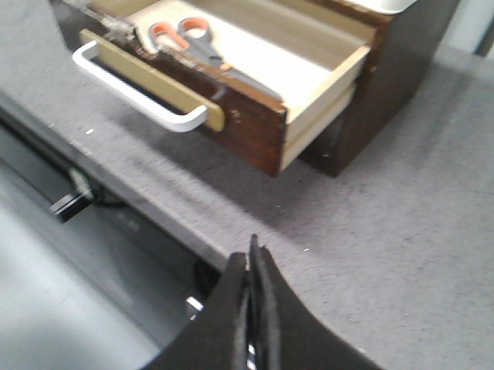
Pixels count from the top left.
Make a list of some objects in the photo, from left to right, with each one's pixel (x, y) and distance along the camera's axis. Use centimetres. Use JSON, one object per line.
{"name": "orange handled scissors", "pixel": [201, 48], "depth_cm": 44.0}
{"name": "brown wooden drawer box", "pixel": [323, 57], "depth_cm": 43.8}

